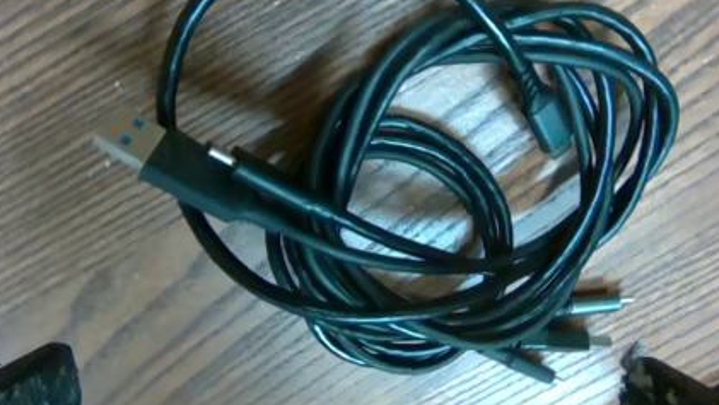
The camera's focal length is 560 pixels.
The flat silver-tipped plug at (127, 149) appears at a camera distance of 13 centimeters.
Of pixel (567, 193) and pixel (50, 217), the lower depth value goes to pixel (50, 217).
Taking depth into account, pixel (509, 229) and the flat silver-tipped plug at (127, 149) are 12 centimeters apart.
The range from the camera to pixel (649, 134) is 17 centimeters.
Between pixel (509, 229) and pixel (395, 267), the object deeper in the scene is pixel (509, 229).
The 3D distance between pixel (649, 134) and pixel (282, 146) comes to 11 centimeters.
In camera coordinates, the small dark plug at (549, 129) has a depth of 17 centimeters.
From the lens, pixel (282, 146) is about 17 centimeters away.
